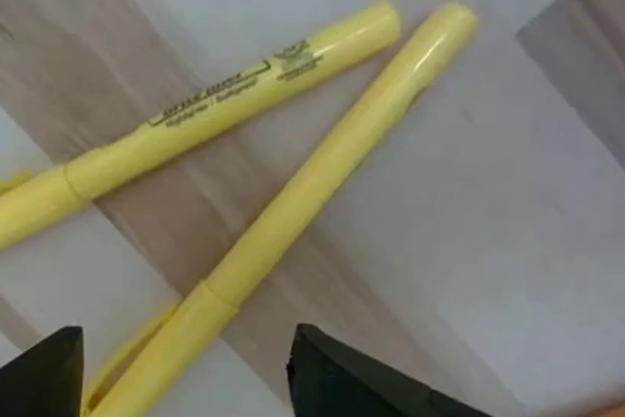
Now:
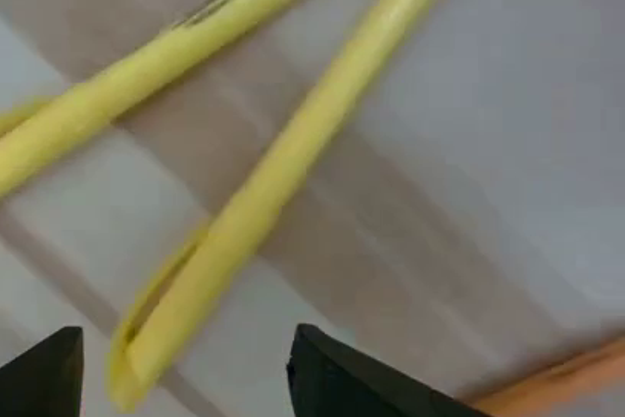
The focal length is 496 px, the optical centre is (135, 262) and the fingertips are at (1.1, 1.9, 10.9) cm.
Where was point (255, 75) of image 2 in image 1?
[226, 170]
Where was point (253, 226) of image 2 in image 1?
[222, 306]
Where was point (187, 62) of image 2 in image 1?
[163, 156]
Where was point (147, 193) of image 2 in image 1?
[117, 270]
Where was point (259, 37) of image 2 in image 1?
[233, 137]
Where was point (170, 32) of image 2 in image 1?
[149, 129]
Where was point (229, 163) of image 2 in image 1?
[197, 247]
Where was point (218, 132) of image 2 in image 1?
[188, 219]
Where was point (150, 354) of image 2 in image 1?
out of view
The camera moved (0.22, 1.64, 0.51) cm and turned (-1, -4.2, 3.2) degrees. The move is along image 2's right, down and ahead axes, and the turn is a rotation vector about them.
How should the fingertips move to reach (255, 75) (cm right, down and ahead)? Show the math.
Match in image 1: (226, 170)
Lens distortion: small
With the camera's turn undone = (226, 170) rotated by (1, 4.2, -3.2) degrees = (259, 153)
Disparity in y = 153 - 75 = 78 px
Pixels from centre = 153 - 262 = -109 px
Depth = (focal length * move down - pixels from centre * move ahead) / disparity = (496 * 1.64 - (-109) * 0.51) / 78 = (813.44 - (-55.59)) / 78 = 869.03 / 78 = 11.1 cm
Right of the camera = (x - centre x) * depth / focal length = (255 - 135) * 11.1 / 496 = 2.7 cm
Down from the camera = (y - centre y) * depth / focal length = (75 - 262) * 11.1 / 496 = -4.2 cm
Offset = (right, down, depth) - fingertips = (2.7, -4.2, 11.1) - (1.1, 1.9, 10.9) = (1.6, -6.1, 0.2) cm
If I closed now, would that point be between the fingertips? no
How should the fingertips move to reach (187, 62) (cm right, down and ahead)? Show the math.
Match in image 1: (163, 156)
Lens distortion: small
With the camera's turn undone = (163, 156) rotated by (1, 4.2, -3.2) degrees = (194, 144)
Disparity in y = 144 - 62 = 82 px
Pixels from centre = 144 - 262 = -118 px
Depth = (focal length * move down - pixels from centre * move ahead) / disparity = (496 * 1.64 - (-118) * 0.51) / 82 = (813.44 - (-60.18)) / 82 = 873.62 / 82 = 10.7 cm
Right of the camera = (x - centre x) * depth / focal length = (187 - 135) * 10.7 / 496 = 1.1 cm
Down from the camera = (y - centre y) * depth / focal length = (62 - 262) * 10.7 / 496 = -4.3 cm
Offset = (right, down, depth) - fingertips = (1.1, -4.3, 10.7) - (1.1, 1.9, 10.9) = (0.0, -6.2, -0.2) cm
If I closed now, would that point be between the fingertips? no
